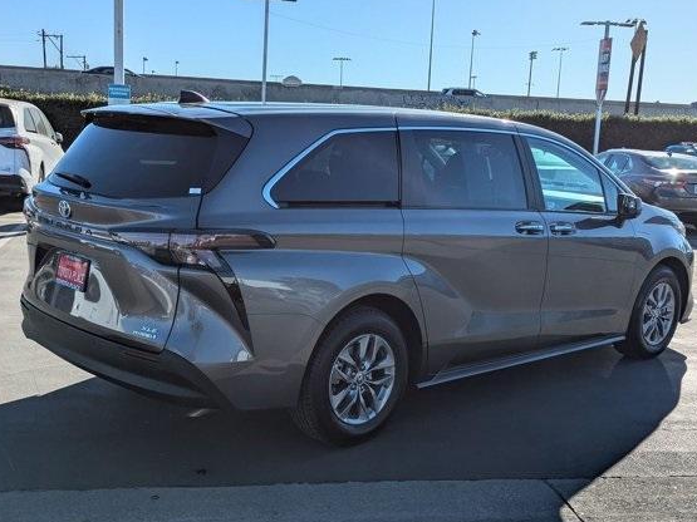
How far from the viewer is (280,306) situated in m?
3.58

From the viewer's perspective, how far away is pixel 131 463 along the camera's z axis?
12.5ft

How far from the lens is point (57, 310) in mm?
3956

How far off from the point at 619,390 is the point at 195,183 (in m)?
3.25

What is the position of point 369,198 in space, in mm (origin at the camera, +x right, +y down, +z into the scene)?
(112, -325, 4051)

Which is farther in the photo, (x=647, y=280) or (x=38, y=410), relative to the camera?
(x=647, y=280)

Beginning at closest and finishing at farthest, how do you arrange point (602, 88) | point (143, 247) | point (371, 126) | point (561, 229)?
1. point (143, 247)
2. point (371, 126)
3. point (561, 229)
4. point (602, 88)

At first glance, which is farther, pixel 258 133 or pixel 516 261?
pixel 516 261

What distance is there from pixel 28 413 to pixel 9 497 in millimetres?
998

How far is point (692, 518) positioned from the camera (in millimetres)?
3518

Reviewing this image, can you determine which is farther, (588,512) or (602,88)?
(602,88)

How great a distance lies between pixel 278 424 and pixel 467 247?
1471 mm

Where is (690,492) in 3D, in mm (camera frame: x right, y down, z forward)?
(1678, 1138, 3784)

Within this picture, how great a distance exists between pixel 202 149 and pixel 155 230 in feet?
1.58

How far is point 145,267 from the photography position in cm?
348

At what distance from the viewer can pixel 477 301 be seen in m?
4.50

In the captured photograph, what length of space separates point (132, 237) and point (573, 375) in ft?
11.1

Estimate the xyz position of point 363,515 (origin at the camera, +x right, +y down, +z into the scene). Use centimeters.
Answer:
(7, 113, 342)

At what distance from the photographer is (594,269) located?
206 inches

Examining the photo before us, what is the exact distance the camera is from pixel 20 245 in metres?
9.54

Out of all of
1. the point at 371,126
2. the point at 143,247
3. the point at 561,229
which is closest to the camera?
the point at 143,247

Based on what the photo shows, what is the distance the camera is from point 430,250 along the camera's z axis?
165 inches

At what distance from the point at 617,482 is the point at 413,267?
4.88 ft
